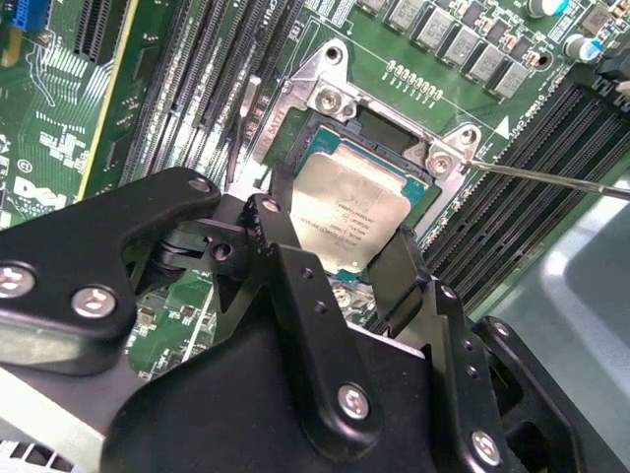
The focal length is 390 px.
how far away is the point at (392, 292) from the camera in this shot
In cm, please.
13.5
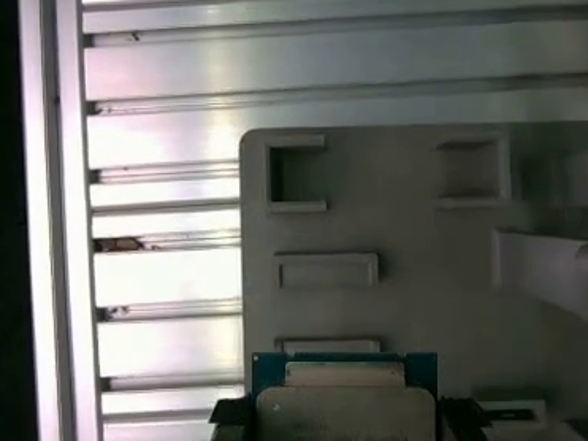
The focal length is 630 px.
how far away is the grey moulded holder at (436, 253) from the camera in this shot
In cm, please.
35.3
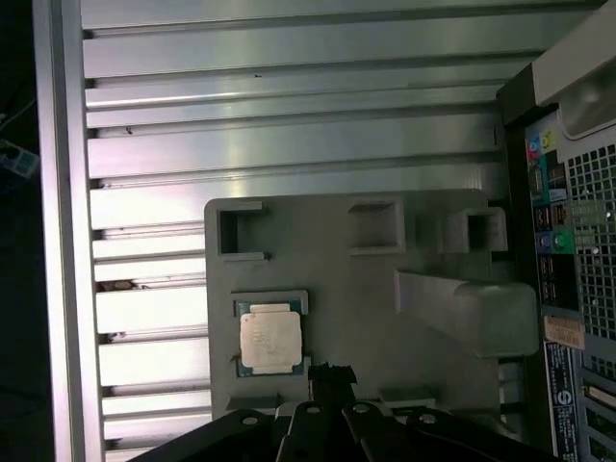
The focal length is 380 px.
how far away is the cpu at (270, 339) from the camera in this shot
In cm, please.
27.0
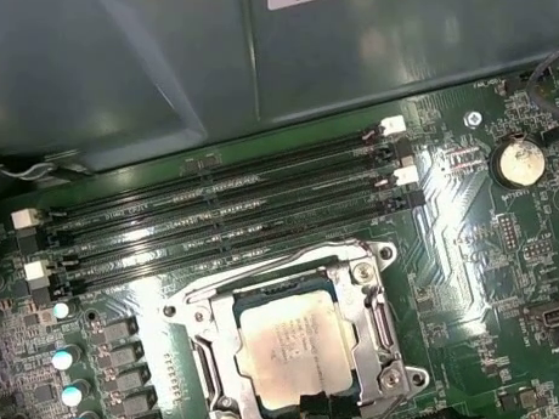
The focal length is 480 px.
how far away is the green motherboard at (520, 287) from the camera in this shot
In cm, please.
20.6
